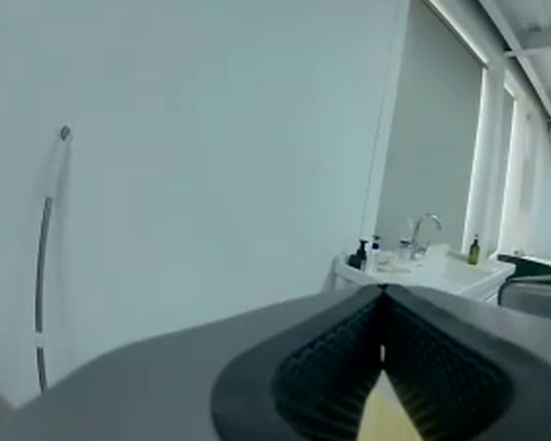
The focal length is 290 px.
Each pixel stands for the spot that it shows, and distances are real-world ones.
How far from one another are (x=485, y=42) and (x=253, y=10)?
7.140 feet

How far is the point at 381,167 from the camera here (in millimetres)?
1342

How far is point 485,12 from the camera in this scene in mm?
1667

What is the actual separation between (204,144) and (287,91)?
349 millimetres

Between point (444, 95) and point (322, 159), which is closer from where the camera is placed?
point (322, 159)

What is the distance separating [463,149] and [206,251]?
2131mm

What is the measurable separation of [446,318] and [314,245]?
116.5cm

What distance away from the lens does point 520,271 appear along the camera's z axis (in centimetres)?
197.5

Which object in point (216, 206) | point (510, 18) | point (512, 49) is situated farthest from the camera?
point (512, 49)

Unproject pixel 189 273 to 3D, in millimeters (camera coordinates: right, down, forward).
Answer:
(-272, 168, 1001)

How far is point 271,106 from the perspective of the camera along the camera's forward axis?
99.8 centimetres

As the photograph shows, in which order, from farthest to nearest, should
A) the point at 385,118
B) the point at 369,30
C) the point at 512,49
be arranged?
the point at 512,49 > the point at 385,118 > the point at 369,30

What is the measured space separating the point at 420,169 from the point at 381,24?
0.977 m

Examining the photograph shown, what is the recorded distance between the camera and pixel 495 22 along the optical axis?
1602mm

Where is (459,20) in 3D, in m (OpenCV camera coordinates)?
(1.318, -1.502, 1.581)

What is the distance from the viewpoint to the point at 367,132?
4.106ft

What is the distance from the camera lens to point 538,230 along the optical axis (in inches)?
146.10

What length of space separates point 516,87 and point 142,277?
12.196ft

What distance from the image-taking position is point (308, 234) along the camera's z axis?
3.960 feet

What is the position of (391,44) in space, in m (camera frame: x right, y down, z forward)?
(0.530, -0.868, 1.204)

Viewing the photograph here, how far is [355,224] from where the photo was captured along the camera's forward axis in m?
1.333

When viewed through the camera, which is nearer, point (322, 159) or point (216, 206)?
point (216, 206)

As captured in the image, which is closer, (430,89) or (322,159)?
(322,159)
